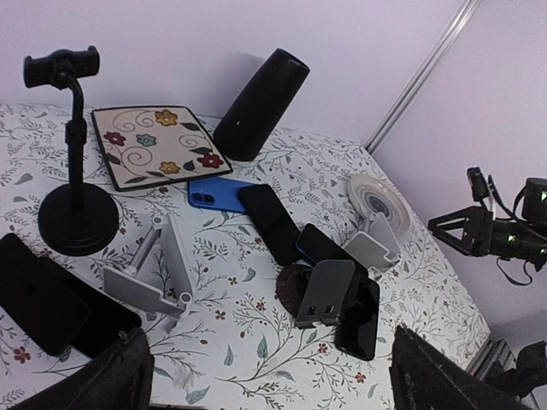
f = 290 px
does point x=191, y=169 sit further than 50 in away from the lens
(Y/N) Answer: N
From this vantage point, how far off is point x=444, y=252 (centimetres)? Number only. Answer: 71.8
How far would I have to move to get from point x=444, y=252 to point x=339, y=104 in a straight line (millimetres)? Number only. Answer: 510
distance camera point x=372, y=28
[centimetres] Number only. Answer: 59.3
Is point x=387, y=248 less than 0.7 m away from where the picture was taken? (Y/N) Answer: Y
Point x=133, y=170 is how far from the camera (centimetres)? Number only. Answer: 41.3
